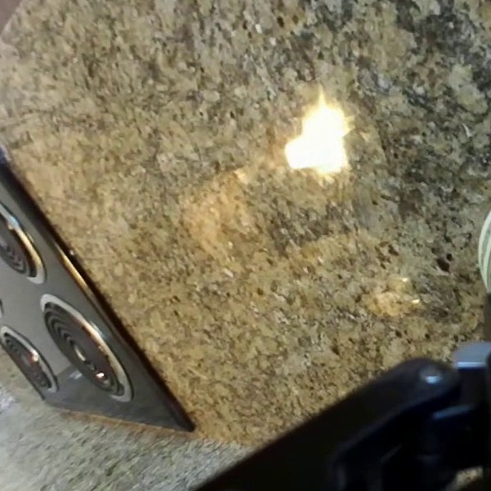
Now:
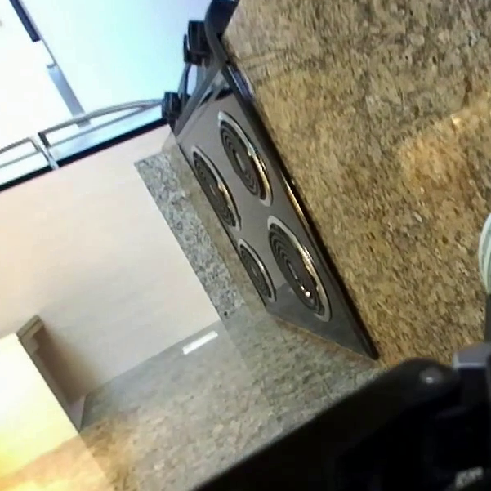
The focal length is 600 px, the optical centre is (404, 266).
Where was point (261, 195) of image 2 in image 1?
[30, 272]
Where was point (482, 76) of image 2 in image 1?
[285, 128]
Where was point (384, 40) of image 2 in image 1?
[174, 97]
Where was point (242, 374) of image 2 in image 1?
[24, 483]
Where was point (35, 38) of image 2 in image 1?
out of view
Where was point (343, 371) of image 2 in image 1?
[154, 452]
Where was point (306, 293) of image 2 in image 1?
[99, 374]
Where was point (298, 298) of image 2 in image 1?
[89, 381]
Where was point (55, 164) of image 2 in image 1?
out of view
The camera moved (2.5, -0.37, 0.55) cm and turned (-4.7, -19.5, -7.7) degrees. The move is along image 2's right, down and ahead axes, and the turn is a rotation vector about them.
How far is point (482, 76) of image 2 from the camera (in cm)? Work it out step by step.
In image 1: (285, 128)
Lens distortion: small
Corrected for the turn = (285, 128) rotated by (4.7, 19.5, 7.7) degrees = (514, 74)
Parallax in x = 514 - 482 = 32 px
Pixels from centre = 514 - 404 = 110 px
Depth = (focal length * move right - pixels from centre * move ahead) / parallax = (600 * 2.5 - 110 * 0.55) / 32 = (1500 - 60.5) / 32 = 1439.5 / 32 = 45.0 cm
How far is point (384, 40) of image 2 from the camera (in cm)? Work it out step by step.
In image 1: (174, 97)
Lens distortion: small
Corrected for the turn = (174, 97) rotated by (4.7, 19.5, 7.7) degrees = (412, 39)
Parallax in x = 412 - 384 = 28 px
Pixels from centre = 412 - 404 = 8 px
Depth = (focal length * move right - pixels from centre * move ahead) / parallax = (600 * 2.5 - 8 * 0.55) / 28 = (1500 - 4.4) / 28 = 1495.6 / 28 = 53.4 cm
